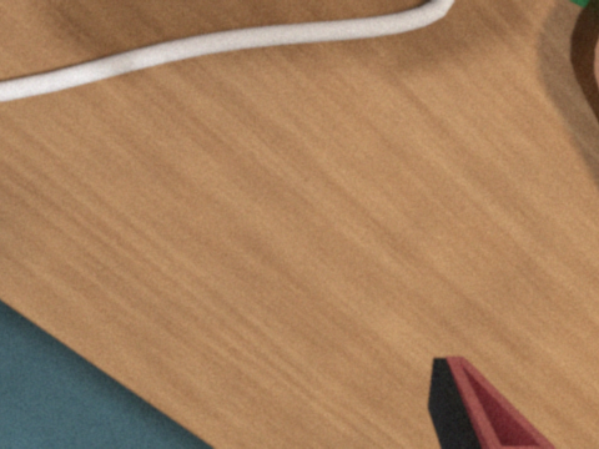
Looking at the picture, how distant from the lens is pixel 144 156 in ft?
0.865

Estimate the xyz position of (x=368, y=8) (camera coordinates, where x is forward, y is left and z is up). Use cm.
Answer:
(24.7, -2.3, 7.3)

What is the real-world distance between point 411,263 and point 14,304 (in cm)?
15.7

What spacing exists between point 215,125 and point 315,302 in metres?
0.083

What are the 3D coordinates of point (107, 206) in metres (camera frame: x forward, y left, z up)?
(0.271, 0.072, 0.007)

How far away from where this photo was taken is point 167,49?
0.796 ft

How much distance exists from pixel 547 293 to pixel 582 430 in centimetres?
7.4

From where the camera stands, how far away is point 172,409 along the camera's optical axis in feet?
1.017

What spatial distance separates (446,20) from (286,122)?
0.213 ft

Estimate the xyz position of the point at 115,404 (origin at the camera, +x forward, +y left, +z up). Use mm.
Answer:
(461, 117, -115)

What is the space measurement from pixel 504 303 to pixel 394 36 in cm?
11.8

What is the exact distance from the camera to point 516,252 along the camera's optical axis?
28.9 cm

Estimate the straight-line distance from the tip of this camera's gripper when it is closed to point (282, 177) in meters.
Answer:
0.150

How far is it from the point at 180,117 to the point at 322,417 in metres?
0.144

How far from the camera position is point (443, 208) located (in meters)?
0.279

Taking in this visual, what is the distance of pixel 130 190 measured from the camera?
0.269 meters

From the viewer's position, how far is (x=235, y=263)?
28.3cm

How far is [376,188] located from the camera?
0.274m

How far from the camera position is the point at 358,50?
253 mm
